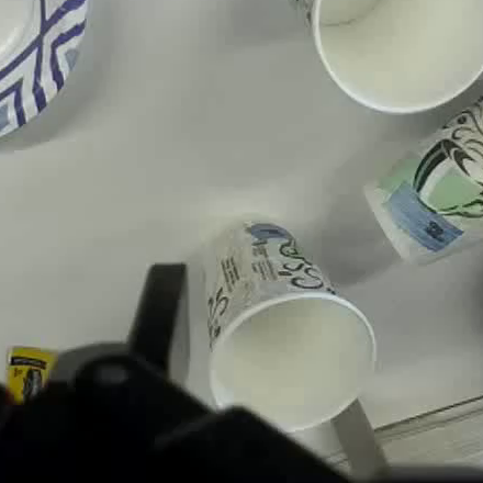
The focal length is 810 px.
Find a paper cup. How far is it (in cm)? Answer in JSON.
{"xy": [292, 343], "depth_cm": 48.3}
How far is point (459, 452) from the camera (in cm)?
61.0
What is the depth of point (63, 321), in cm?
50.2
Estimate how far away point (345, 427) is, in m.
0.558
